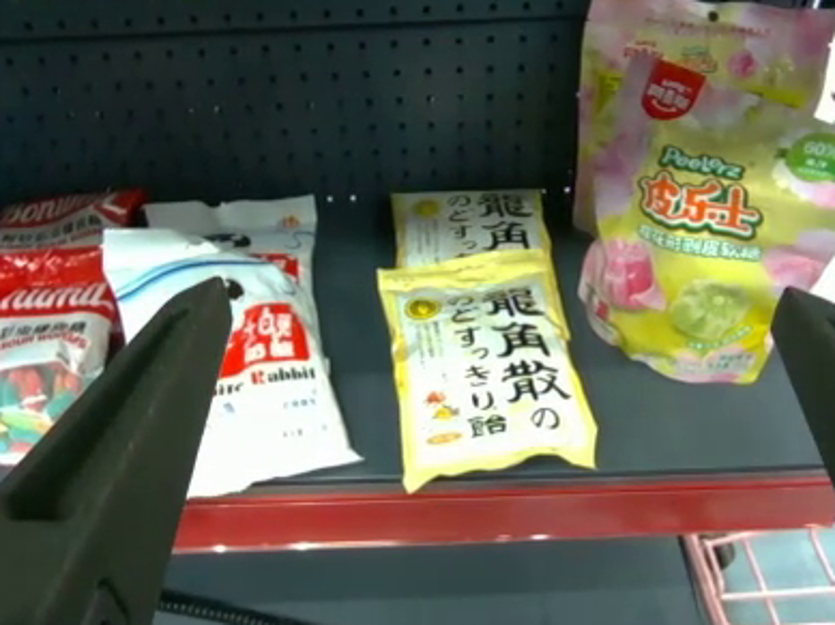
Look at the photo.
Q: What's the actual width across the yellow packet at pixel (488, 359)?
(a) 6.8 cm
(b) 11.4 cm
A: b
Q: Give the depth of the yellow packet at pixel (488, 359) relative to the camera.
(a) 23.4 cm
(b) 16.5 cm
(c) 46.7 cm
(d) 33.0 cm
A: c
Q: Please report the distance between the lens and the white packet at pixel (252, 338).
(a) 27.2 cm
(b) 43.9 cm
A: b
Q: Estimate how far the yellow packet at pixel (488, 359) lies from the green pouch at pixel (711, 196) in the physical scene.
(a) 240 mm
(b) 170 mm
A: b
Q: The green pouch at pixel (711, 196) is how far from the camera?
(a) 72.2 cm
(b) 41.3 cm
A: b
